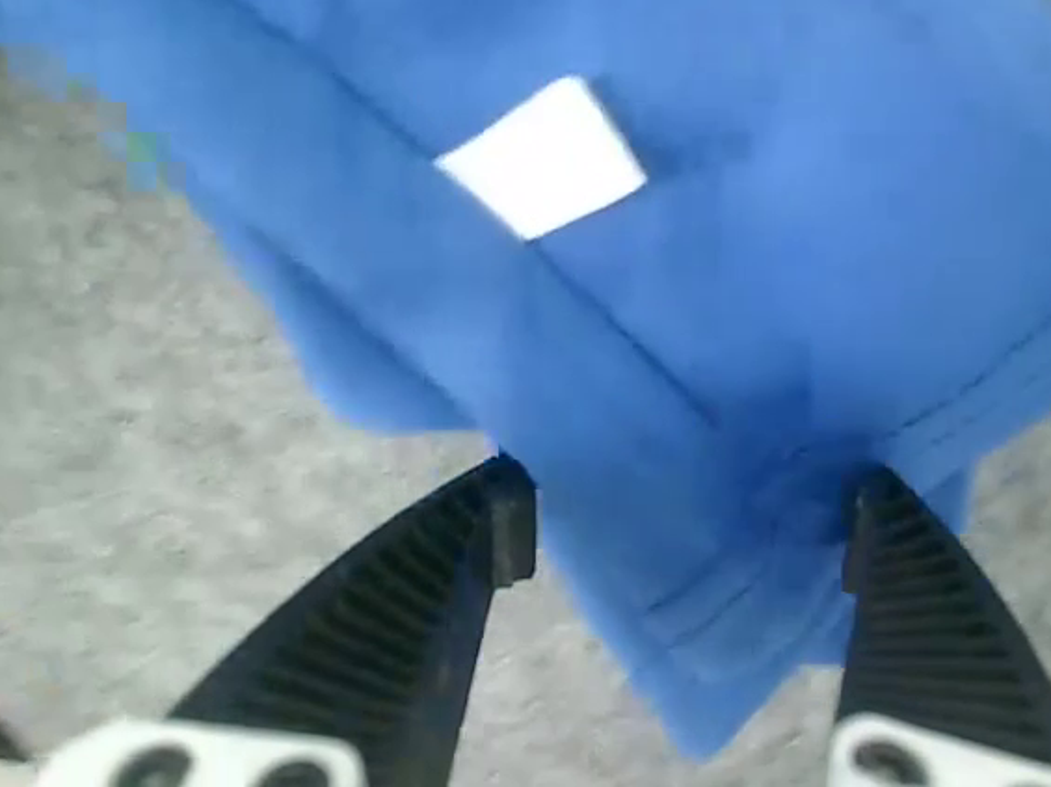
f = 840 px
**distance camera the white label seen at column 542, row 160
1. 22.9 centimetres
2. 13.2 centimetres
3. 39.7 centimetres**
2

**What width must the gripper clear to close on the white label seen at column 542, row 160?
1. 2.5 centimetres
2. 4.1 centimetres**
1

